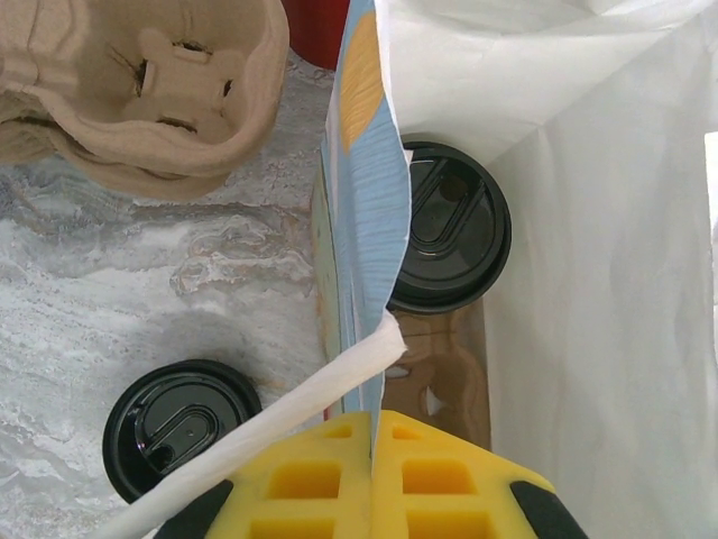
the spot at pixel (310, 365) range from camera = 0.328 meters
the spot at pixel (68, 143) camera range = 0.240 meters
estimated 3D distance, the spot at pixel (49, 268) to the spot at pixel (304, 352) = 0.193 meters
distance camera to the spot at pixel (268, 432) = 0.071 meters
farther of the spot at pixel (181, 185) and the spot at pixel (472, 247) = The spot at pixel (181, 185)
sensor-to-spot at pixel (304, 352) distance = 0.328 meters
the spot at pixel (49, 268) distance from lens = 0.315 meters
